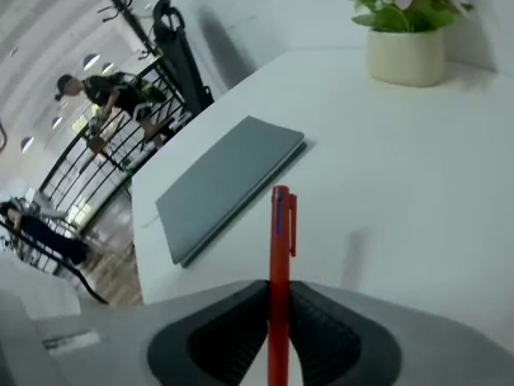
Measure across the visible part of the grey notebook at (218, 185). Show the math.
Actual span ≈ 21.7 cm
Opposite edges: (166, 237), (279, 126)
Span in pixels = √((279 − 166)² + (237 − 126)²) = 158 px
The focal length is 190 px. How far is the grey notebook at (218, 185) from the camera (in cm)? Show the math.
Depth = focal length × actual span ÷ span in pixels = 190 × 21.7 ÷ 158 = 26.1 cm
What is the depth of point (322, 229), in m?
0.17
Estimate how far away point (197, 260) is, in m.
0.20
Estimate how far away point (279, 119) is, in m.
0.32
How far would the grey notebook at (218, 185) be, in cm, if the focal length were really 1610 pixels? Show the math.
Depth = focal length × actual span ÷ span in pixels = 1610 × 21.7 ÷ 158 = 221.1 cm
